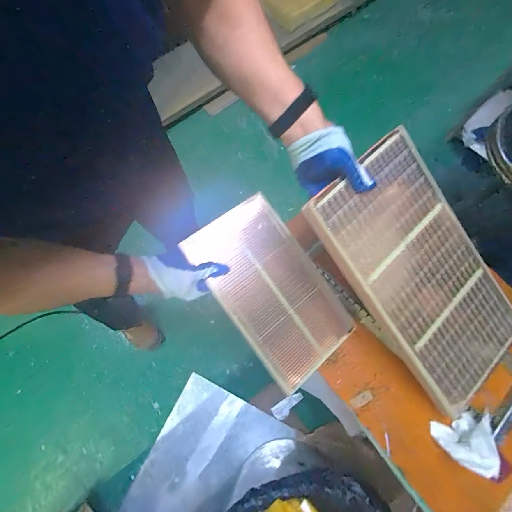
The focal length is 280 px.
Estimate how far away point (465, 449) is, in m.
0.487
